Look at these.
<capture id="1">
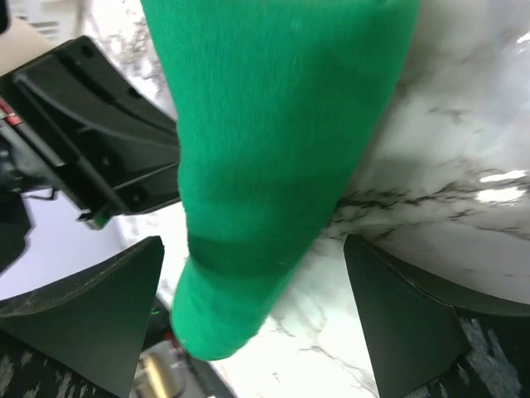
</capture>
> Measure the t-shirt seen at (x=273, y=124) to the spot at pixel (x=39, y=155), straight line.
About 156 millimetres.
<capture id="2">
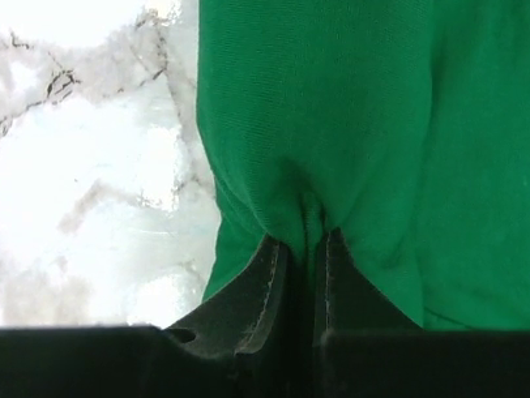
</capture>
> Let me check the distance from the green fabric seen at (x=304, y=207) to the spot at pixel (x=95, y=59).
Roughly 109 millimetres in a straight line.
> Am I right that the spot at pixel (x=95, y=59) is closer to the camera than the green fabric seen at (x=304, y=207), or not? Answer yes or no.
no
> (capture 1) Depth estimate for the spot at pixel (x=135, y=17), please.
279 millimetres from the camera.
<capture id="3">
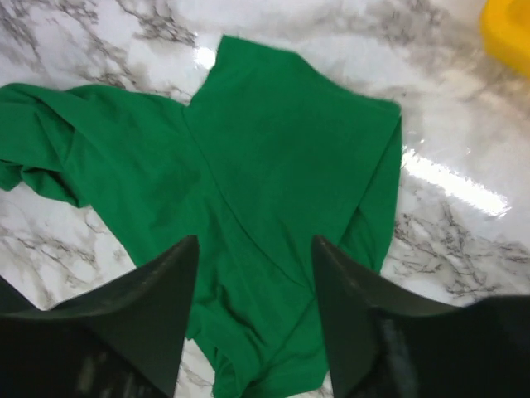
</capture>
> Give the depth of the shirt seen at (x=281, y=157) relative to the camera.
271 millimetres, roughly.
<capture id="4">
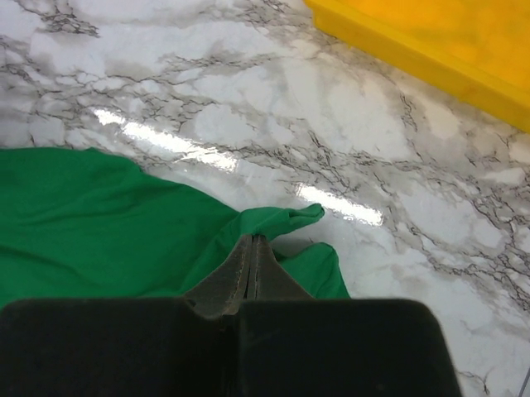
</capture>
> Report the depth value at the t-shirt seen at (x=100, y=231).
Around 339 millimetres.
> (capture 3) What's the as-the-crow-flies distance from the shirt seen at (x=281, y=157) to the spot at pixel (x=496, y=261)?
The distance is about 185 millimetres.
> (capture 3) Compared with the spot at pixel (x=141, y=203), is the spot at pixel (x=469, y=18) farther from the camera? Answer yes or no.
no
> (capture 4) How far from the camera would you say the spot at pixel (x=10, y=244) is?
337 millimetres.
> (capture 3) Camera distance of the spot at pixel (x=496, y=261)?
Around 247 millimetres.
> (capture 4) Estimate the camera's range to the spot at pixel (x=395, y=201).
Roughly 336 millimetres from the viewpoint.
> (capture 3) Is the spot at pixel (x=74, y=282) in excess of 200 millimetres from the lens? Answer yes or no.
yes
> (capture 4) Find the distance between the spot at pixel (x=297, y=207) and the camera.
Around 340 millimetres.
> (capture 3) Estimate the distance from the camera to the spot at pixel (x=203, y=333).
The camera is 306 millimetres from the spot at pixel (x=203, y=333).
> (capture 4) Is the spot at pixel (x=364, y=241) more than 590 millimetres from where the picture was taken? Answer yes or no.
no
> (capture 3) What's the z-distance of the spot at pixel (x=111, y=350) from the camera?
Roughly 67 millimetres from the viewpoint.
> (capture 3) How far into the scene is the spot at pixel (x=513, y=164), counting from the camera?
It's 236 millimetres away.
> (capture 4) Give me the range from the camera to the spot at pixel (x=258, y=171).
About 343 millimetres.
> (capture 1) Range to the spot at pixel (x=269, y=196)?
Approximately 106 millimetres.
